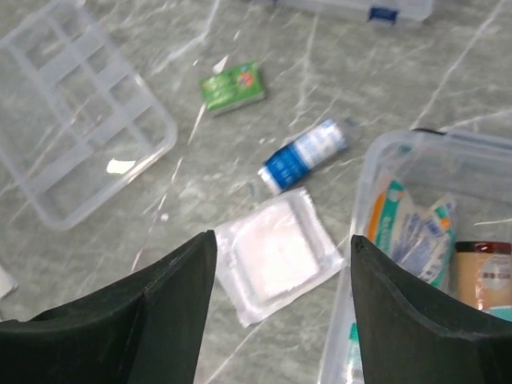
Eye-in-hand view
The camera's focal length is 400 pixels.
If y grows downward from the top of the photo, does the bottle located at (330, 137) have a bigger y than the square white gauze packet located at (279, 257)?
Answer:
no
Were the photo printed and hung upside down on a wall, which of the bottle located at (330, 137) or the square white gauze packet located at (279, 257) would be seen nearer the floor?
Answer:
the bottle
